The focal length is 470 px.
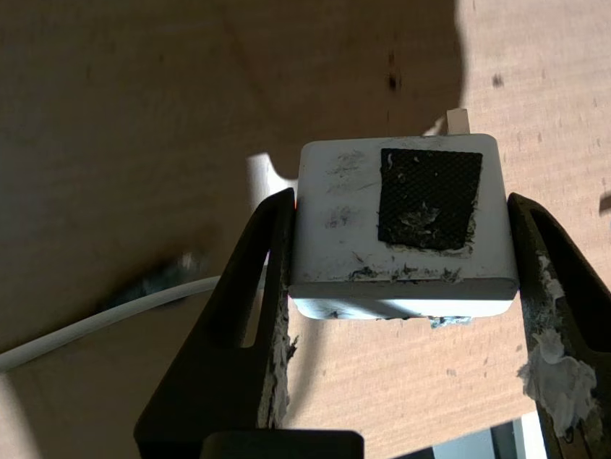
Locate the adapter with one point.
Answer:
(342, 216)

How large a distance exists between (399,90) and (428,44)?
0.021 meters

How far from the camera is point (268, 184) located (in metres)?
0.200

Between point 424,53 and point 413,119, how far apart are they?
1.06 inches

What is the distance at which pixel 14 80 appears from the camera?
0.172 metres

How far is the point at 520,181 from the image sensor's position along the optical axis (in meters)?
0.217

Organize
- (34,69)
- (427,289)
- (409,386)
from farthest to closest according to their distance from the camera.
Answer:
(409,386) > (34,69) > (427,289)

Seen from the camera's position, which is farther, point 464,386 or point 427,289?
point 464,386

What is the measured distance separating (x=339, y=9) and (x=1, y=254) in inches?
6.31

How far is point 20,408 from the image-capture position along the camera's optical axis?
0.756ft

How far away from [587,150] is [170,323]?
0.701 ft

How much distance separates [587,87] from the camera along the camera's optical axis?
0.201 metres

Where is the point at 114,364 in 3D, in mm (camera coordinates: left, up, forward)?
(86, -62, 227)

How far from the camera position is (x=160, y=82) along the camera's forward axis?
0.583ft

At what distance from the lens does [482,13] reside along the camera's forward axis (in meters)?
0.181

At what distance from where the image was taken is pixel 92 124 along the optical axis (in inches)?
7.13

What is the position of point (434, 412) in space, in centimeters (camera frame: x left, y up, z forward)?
(-7.2, -10.2, 25.6)
